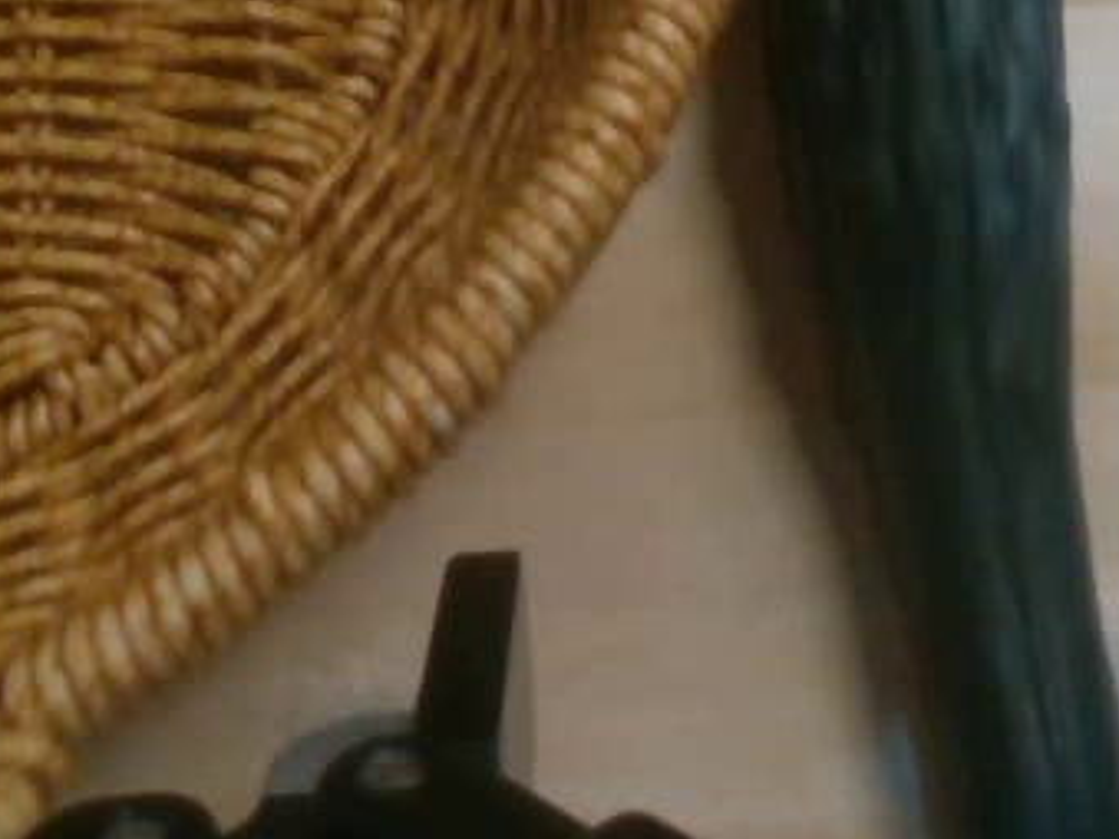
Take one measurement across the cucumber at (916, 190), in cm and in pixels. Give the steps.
Physical span ≈ 3.1 cm
Opposite edges: (790, 201), (1067, 179)
Apparent span = √((1067 − 790)² + (201 − 179)²) = 278 px
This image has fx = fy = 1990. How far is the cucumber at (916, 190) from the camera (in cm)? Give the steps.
Distance = focal length × physical span ÷ apparent span = 1990 × 3.1 ÷ 278 = 22.2 cm
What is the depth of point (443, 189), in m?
0.235
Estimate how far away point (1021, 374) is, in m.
0.216
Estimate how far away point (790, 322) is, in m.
0.238
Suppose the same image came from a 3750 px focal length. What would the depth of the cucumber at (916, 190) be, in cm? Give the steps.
Distance = focal length × physical span ÷ apparent span = 3750 × 3.1 ÷ 278 = 41.8 cm
